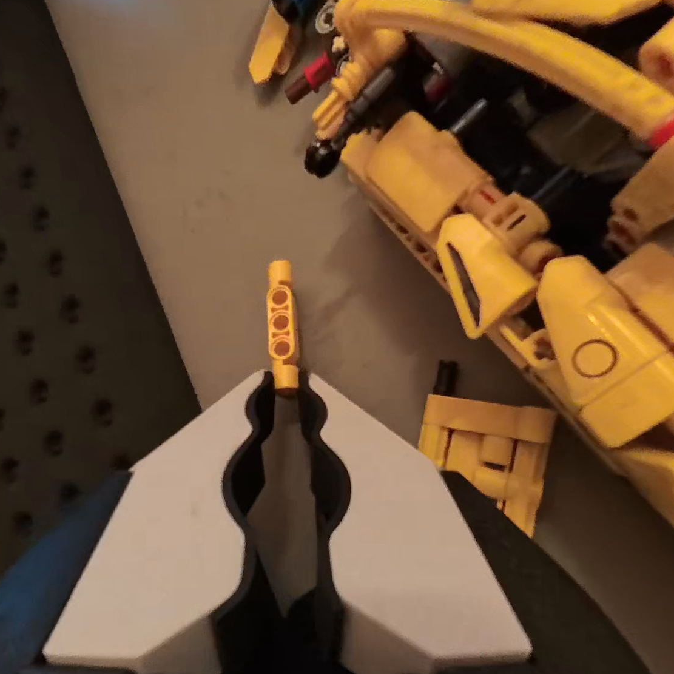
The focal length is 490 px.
Input: Say whether the small yellow sub-assembly at (x=486, y=451) is located less than 5.3 cm from the camera that shot this. (yes/no)
Output: no
Input: Say whether the surface at (x=543, y=415) is located less than 22 cm from the camera that shot this. (yes/no)
Output: yes
Input: Say whether the dark perforated strip at (x=13, y=255) is located less than 37 cm from the camera that shot this. (yes/no)
Output: yes
Input: Say whether the surface at (x=70, y=3) is located less than 10 cm from the camera that shot this. (yes/no)
Output: no
Input: Say whether the surface at (x=97, y=345) is located less than 9 cm from the camera that shot this. (yes/no)
Output: no
